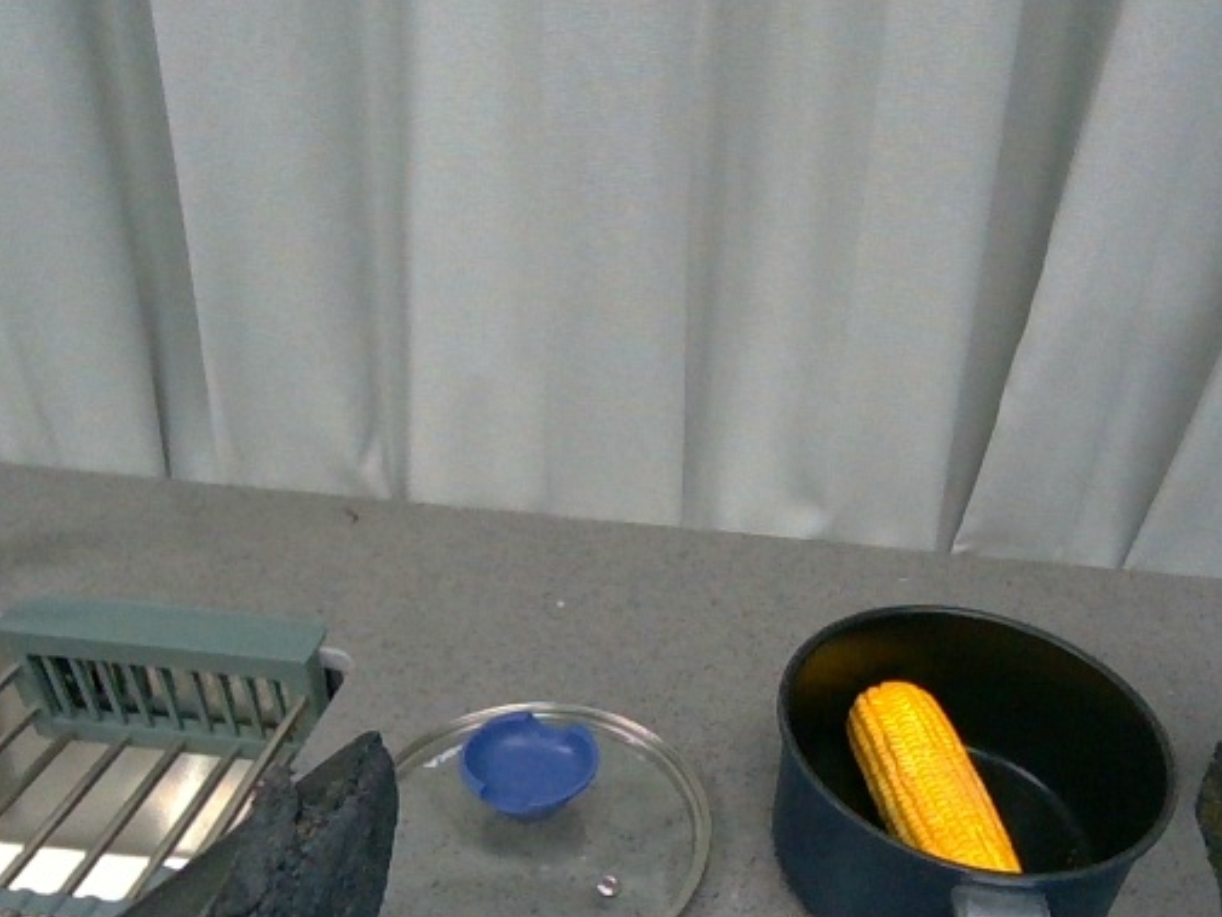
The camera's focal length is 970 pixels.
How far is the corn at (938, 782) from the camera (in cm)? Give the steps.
True size ≈ 4.9 cm
Opposite edges: (879, 812), (975, 764)
Size in the image = √((975 - 879)² + (812 - 764)²) = 107 px
Depth = focal length × true size / size in the image = 970 × 4.9 / 107 = 44.4 cm
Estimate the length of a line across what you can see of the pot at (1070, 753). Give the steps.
True size ≈ 13.8 cm
Opposite edges: (781, 864), (1116, 892)
Size in the image = √((1116 - 781)² + (892 - 864)²) = 336 px
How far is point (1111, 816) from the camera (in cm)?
44.1
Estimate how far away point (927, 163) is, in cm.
55.8
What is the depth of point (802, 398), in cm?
65.7
